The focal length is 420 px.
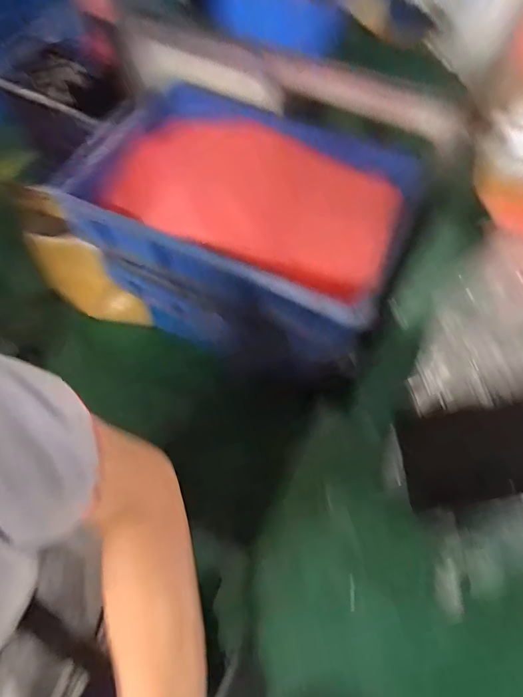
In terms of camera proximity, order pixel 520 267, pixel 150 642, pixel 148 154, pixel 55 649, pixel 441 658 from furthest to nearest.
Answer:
pixel 148 154
pixel 520 267
pixel 55 649
pixel 441 658
pixel 150 642

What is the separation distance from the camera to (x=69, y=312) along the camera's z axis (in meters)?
1.155

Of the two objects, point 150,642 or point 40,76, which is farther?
point 40,76

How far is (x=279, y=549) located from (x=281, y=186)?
0.762 metres

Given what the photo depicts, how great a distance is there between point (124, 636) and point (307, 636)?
18.2 cm

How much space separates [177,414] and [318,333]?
0.507 metres

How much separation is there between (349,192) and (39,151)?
34.44 inches

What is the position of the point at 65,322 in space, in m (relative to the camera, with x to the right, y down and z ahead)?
(-0.531, -0.071, 1.132)

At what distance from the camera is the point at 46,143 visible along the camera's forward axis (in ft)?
3.667

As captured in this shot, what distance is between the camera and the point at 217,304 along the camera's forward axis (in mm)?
846

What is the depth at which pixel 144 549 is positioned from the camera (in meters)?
0.307

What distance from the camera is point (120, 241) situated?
0.755m

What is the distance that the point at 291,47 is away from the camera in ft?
2.803

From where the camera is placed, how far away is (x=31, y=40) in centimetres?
101.2

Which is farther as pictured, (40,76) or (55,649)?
(40,76)

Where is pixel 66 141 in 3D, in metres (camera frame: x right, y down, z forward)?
(-0.508, -0.541, 1.089)

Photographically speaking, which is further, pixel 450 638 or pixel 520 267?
pixel 520 267

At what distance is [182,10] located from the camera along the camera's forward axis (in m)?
0.807

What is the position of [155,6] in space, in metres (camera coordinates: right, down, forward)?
(-0.205, -0.662, 0.807)

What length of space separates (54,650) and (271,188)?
0.869 m

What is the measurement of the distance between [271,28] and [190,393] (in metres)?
0.819

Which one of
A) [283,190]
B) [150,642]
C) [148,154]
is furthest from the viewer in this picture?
[283,190]

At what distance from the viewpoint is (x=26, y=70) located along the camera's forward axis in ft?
3.452
